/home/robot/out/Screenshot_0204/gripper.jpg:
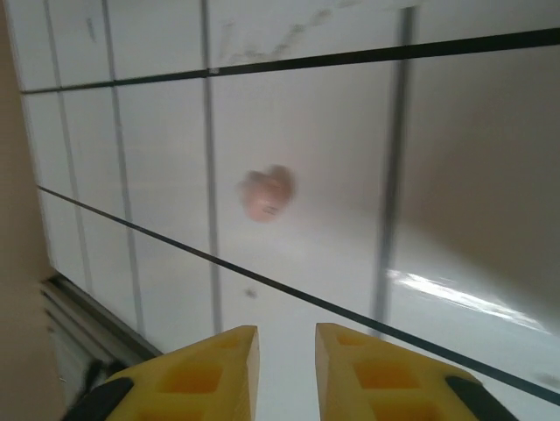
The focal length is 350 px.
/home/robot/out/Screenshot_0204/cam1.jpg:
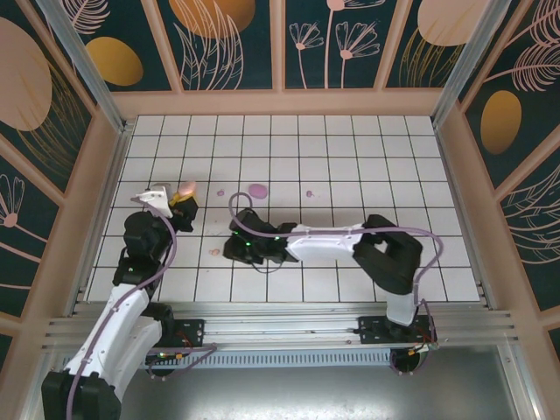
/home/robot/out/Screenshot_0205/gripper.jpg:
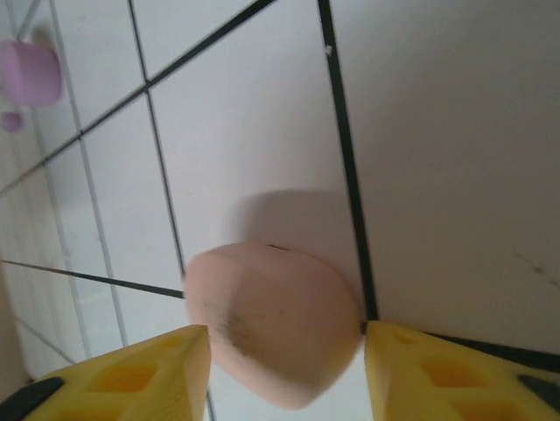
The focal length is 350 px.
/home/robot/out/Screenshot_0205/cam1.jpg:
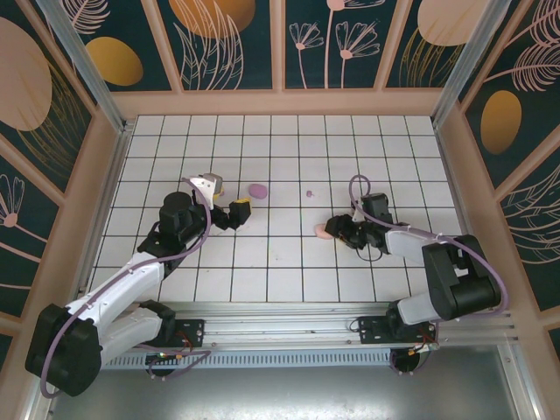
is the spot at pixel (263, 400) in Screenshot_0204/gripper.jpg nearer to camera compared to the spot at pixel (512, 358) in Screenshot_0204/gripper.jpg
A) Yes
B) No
B)
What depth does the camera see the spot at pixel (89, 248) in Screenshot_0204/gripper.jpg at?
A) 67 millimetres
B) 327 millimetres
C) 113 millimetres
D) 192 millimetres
B)
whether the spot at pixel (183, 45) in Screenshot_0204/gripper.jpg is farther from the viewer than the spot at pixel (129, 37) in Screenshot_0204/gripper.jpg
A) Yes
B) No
B)
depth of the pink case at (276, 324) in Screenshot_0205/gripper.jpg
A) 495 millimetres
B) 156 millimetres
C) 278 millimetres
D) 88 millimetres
D)
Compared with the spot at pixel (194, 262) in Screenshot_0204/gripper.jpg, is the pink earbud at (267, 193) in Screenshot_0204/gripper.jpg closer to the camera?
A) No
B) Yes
B)
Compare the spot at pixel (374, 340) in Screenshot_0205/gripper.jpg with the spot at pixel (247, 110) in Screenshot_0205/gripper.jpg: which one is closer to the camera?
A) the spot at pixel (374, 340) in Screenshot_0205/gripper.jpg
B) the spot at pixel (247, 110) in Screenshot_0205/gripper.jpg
A)
